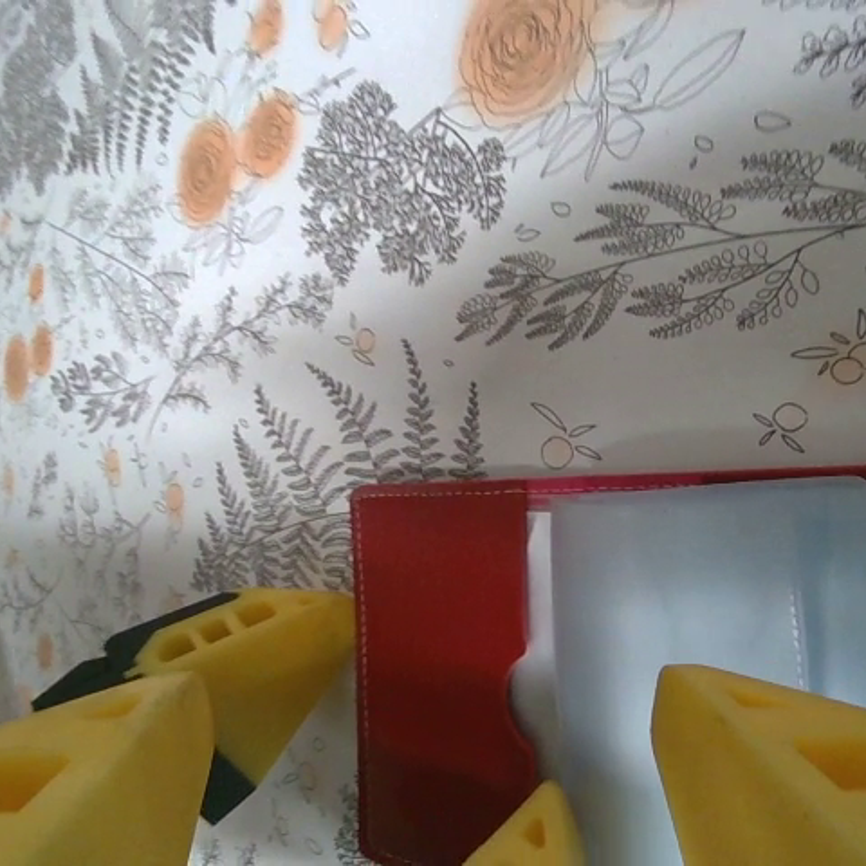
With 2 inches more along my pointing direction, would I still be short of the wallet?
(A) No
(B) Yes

(A) No

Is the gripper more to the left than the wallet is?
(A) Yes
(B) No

(A) Yes

